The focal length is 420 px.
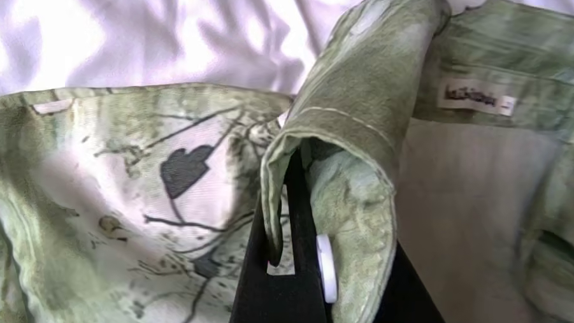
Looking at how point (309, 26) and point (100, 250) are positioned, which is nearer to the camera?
point (100, 250)

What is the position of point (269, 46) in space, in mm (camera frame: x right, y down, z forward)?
(-9, -57, 210)

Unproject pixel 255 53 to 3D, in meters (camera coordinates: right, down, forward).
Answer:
(-0.016, -0.053, 0.206)

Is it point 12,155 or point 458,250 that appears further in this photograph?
point 458,250

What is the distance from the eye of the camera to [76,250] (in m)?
0.156

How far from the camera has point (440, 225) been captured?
21.0cm

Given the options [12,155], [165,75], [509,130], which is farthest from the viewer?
[509,130]

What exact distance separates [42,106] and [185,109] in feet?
0.189

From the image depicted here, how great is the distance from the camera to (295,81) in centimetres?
21.1

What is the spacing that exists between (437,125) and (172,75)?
0.443ft

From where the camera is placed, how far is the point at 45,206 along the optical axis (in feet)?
0.504

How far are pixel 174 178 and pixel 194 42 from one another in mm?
66

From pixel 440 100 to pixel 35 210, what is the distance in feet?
0.624

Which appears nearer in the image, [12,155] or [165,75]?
[12,155]

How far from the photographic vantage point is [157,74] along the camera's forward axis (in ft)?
0.604

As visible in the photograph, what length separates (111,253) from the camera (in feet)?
0.528

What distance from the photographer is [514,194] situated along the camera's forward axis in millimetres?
224

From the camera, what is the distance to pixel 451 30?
0.656 ft

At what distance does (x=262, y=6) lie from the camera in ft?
0.701

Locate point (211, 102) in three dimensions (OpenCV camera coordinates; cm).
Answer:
(-3.5, -2.6, 18.8)

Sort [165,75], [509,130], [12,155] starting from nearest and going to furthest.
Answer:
[12,155]
[165,75]
[509,130]

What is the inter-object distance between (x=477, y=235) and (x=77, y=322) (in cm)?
18.9

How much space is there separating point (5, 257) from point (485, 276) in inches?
8.53
